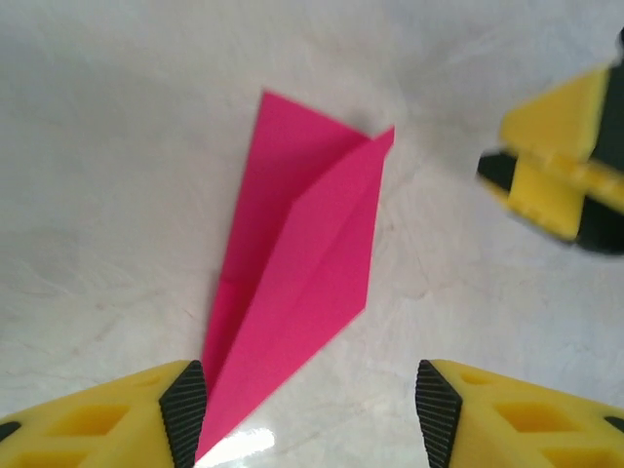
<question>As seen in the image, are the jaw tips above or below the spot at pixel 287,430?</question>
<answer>Above</answer>
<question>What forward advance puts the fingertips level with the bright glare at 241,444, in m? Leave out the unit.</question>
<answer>0.053</answer>
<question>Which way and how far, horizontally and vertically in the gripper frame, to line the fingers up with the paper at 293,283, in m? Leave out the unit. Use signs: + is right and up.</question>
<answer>[-0.007, -0.040]</answer>
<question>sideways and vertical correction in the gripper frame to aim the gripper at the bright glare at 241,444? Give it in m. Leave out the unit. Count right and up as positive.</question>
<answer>[-0.032, -0.099]</answer>
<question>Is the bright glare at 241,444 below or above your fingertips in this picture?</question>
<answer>Below</answer>
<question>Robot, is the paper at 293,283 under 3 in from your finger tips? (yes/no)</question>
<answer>No</answer>
